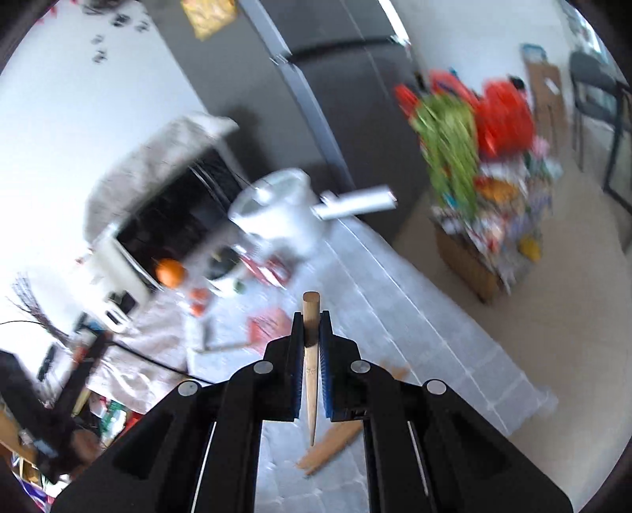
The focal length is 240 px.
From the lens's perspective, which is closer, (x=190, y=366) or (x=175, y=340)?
(x=190, y=366)

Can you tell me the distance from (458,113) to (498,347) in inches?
15.28

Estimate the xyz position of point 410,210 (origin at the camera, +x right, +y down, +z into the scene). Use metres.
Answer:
(0.461, -0.232, 1.046)

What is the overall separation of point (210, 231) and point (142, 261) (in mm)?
261

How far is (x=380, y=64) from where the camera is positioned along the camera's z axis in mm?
709

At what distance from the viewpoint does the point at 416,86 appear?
937 mm

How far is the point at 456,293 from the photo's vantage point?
71.2 cm

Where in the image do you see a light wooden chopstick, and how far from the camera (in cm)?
[311,316], 12.0 cm

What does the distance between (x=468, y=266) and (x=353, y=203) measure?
397 mm

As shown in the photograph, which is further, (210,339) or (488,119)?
(210,339)

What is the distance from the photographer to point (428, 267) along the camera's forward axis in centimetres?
83.3

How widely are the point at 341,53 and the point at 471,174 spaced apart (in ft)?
1.974

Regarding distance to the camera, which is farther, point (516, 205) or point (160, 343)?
point (160, 343)

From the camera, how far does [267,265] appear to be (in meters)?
0.568

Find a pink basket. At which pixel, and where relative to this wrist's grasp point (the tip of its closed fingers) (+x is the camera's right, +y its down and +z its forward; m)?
[269,326], offset (-0.081, 0.087, 0.315)

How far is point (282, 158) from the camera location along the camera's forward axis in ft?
2.773

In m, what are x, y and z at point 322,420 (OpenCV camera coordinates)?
(0.018, 0.268, 0.345)

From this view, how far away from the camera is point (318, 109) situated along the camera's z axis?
58.0cm

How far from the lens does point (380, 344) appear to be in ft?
1.337
